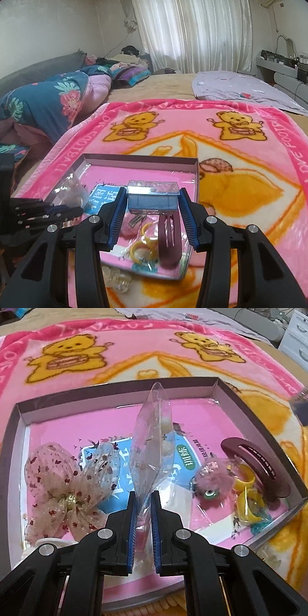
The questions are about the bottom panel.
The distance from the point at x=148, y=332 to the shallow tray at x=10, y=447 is 48 cm.
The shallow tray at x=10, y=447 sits 16 cm from the camera.
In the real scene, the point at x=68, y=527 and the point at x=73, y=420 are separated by 14 cm, point to point.
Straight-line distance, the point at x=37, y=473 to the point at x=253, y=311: 234 cm.
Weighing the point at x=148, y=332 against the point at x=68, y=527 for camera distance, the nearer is the point at x=68, y=527.
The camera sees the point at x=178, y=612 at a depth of 12 cm.
